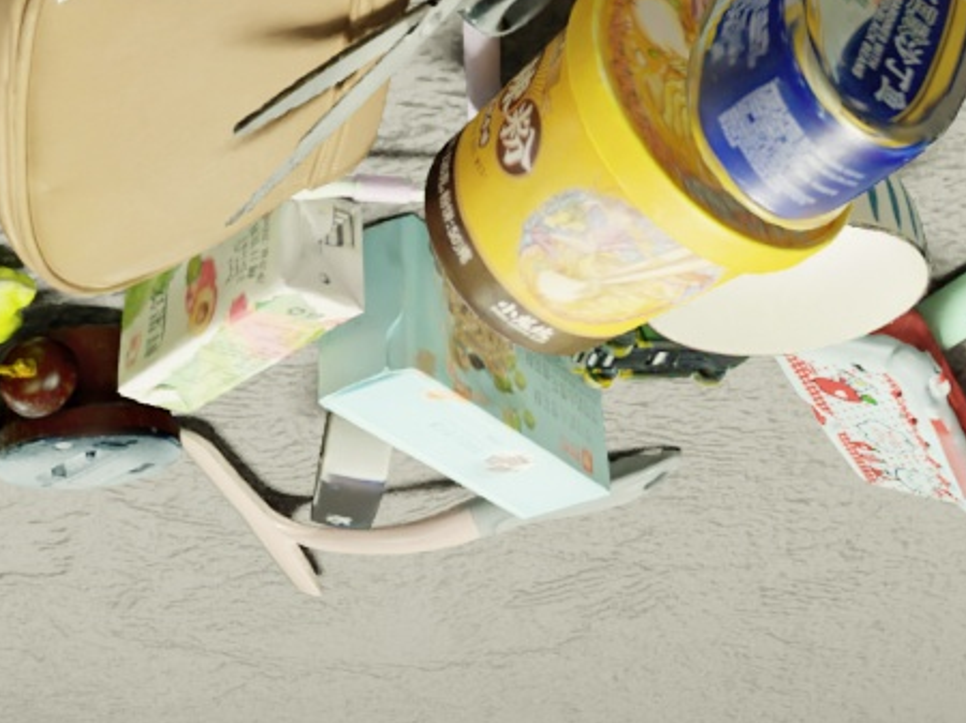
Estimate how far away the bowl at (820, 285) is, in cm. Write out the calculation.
Endpoints: (656, 334), (904, 186)
Physical size: about 11.5 cm
Size in the image = sqrt((904 - 656)^2 + (334 - 186)^2) = 289 px
Focal length: about 1970 px
Distance = focal length * physical size / size in the image = 1970 * 11.5 / 289 = 78.4 cm
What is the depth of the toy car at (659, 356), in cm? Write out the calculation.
Endpoints: (575, 363), (745, 360)
Physical size: about 7.7 cm
Size in the image = sqrt((745 - 575)^2 + (363 - 360)^2) = 170 px
Distance = focal length * physical size / size in the image = 1970 * 7.7 / 170 = 89.2 cm
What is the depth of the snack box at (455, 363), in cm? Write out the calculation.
Endpoints: (323, 336), (606, 495)
Physical size: about 14.4 cm
Size in the image = sqrt((606 - 323)^2 + (495 - 336)^2) = 325 px
Distance = focal length * physical size / size in the image = 1970 * 14.4 / 325 = 87.3 cm
